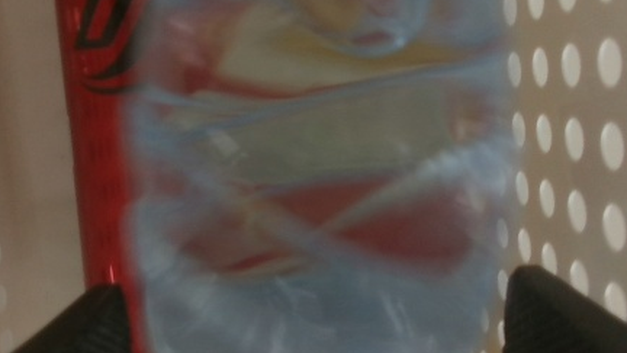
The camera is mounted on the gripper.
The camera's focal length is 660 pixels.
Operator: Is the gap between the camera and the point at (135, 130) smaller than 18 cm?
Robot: No
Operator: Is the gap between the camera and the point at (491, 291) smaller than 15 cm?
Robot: No
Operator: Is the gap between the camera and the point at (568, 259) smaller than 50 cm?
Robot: Yes
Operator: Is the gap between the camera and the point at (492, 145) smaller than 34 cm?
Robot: Yes
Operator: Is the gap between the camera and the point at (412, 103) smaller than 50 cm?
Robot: Yes
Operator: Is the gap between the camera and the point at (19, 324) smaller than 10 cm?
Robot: No
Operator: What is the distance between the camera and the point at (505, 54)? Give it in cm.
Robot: 24.6 cm
